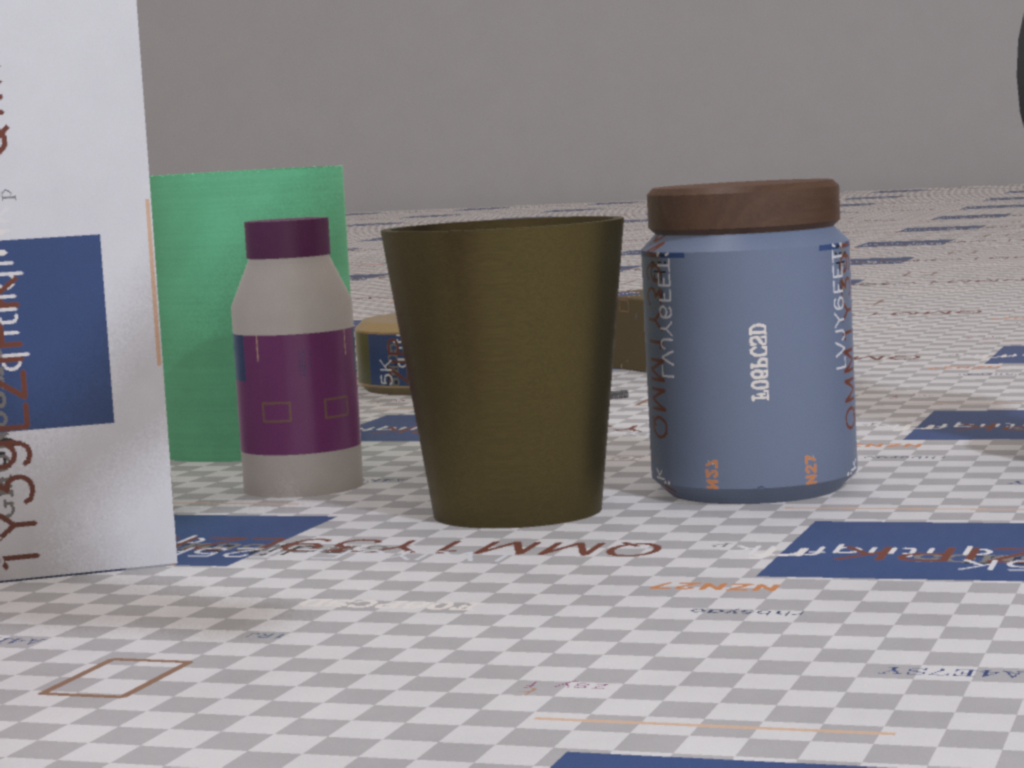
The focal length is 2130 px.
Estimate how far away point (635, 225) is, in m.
2.76
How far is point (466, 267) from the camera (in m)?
0.65
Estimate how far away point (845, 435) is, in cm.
68.9
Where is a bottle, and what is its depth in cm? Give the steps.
Location: (295, 364)
Edge pixels: (286, 218), (303, 496)
Apparent span = √((303 - 286)² + (496 - 218)²) = 279 px
Physical span ≈ 9.7 cm
Depth = focal length × physical span / apparent span = 2130 × 9.7 / 279 = 74.1 cm
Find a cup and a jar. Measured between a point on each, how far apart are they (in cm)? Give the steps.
Cup: at (509, 362), depth ≈ 65.1 cm
Jar: at (749, 341), depth ≈ 67.1 cm
Difference across the image ≈ 7.6 cm
Depth difference = 67.1 - 65.1 = 2.0 cm
Straight-line distance = √(difference across the image² + depth difference²) = √(7.6² + 2.0²) = 7.9 cm
